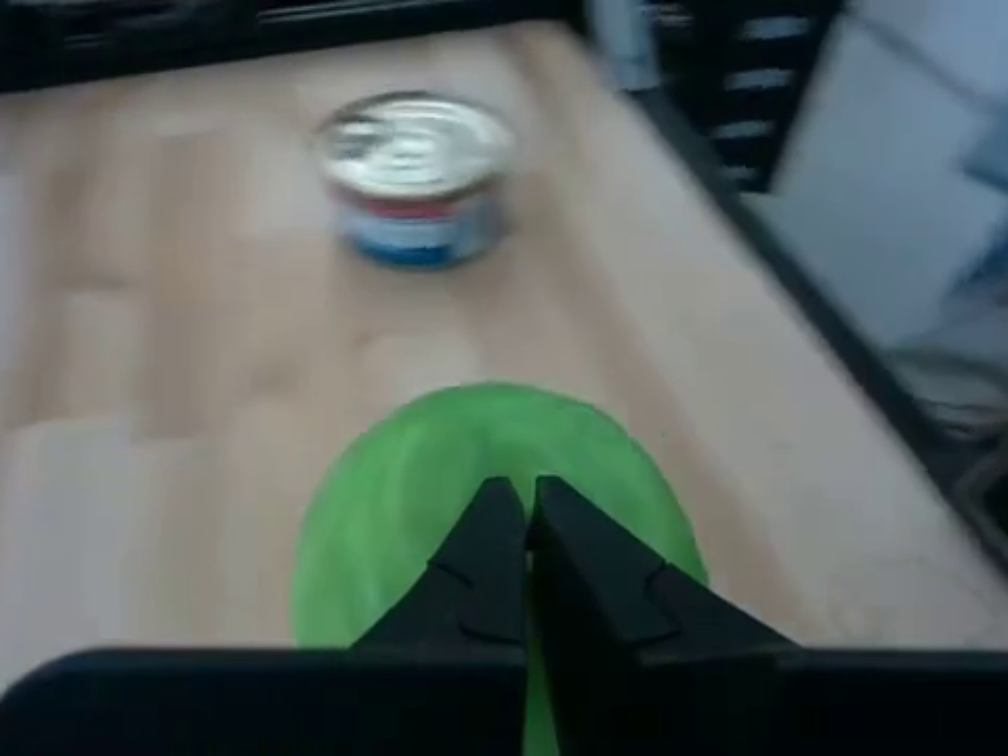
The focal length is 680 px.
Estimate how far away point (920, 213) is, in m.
1.37
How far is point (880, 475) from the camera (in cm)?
23.8
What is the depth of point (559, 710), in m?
0.08
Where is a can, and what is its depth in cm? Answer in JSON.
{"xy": [414, 148], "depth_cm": 30.1}
